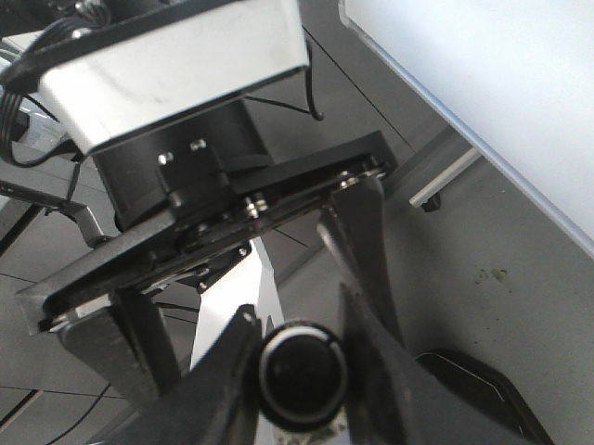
Input: How far is the surface at (584, 419) from where the picture was taken?
Output: 33.8 inches
Input: How far is the surface at (523, 232) from where the picture was taken?
Output: 41.5 inches
Input: How far is the surface at (224, 145) from where the picture was taken?
Output: 6.8 inches
